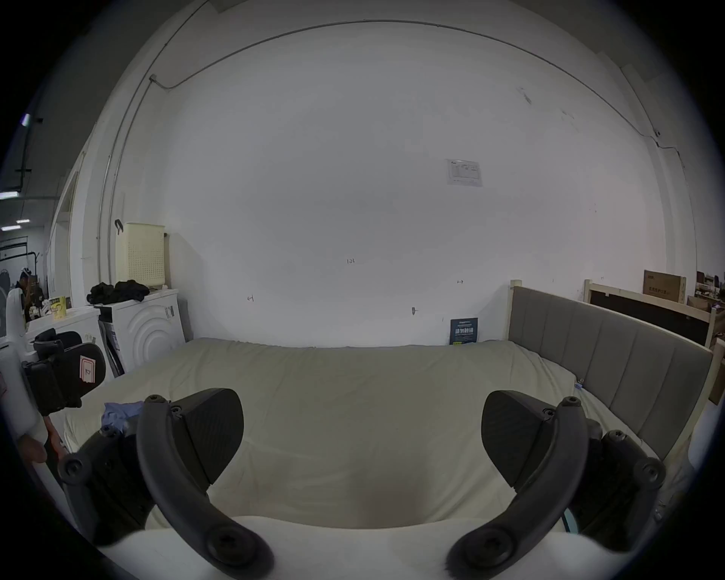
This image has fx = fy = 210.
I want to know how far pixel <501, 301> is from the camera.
Roughly 113.2 centimetres.

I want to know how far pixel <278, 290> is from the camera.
Roughly 120.8 centimetres.

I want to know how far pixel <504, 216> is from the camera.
Roughly 106.2 centimetres.

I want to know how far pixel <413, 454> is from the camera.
Roughly 41.8 centimetres.

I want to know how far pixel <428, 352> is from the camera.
Roughly 101.7 centimetres.

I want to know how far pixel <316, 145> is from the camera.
Roughly 107.5 centimetres.

